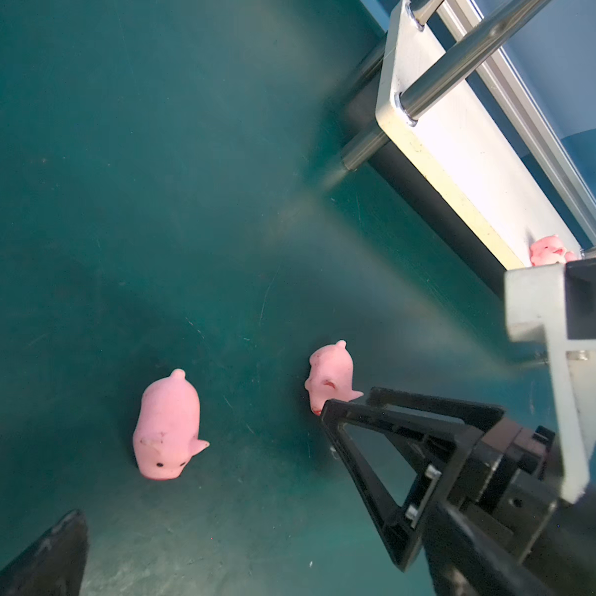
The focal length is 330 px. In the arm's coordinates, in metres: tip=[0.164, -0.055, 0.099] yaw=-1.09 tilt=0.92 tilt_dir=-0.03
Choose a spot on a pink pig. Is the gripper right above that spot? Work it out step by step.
Pink pig: pixel (166, 441)
Going straight down, the gripper lands at: (148, 484)
Error right in the picture ≈ -0.001 m
Error up in the picture ≈ 0.020 m
Picture right, in the arm's axes = (cos(yaw), sin(yaw)) = (cos(-1.09), sin(-1.09)) = (0.462, -0.887)
Picture up, in the arm's axes = (-sin(yaw), cos(yaw)) = (0.887, 0.462)
Move = error right × picture right + error up × picture up = -0.001 × (0.462, -0.887) + 0.020 × (0.887, 0.462) = (0.017, 0.010) m
Target = tip + move = (0.164, -0.055) + (0.017, 0.010) = (0.181, -0.045) m
Length of the move = √(0.017² + 0.010²) = 0.01972 m
Lined up (within 0.02 m)? 0.01972 < 0.02, so yes
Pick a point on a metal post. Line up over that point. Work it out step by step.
Metal post: pixel (487, 36)
Going straight down, the gripper lands at: (148, 484)
Error right in the picture ≈ 0.165 m
Error up in the picture ≈ 0.264 m
Picture right, in the arm's axes = (cos(yaw), sin(yaw)) = (cos(-1.09), sin(-1.09)) = (0.462, -0.887)
Picture up, in the arm's axes = (-sin(yaw), cos(yaw)) = (0.887, 0.462)
Move = error right × picture right + error up × picture up = 0.165 × (0.462, -0.887) + 0.264 × (0.887, 0.462) = (0.310, -0.024) m
Target = tip + move = (0.164, -0.055) + (0.310, -0.024) = (0.474, -0.079) m
Length of the move = √(0.310² + (-0.024)²) = 0.311 m
Lined up before moving (within 0.02 m)? 0.311 ≥ 0.02, so no
